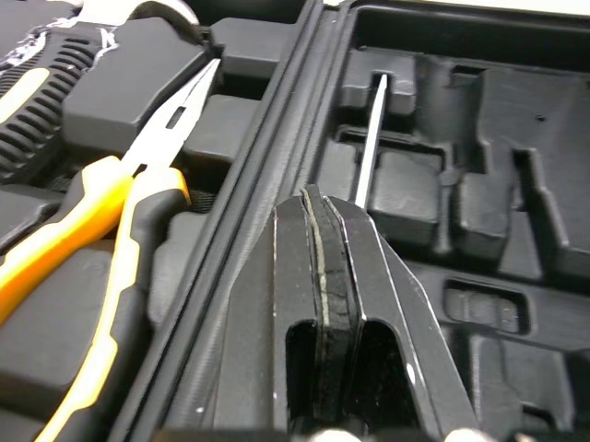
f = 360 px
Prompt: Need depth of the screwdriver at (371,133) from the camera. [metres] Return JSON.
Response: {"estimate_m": 0.133}

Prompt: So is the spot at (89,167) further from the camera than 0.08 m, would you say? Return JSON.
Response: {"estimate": true}

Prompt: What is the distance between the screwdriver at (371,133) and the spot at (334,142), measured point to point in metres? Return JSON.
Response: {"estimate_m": 0.015}

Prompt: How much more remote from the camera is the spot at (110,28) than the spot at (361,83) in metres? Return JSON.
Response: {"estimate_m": 0.024}

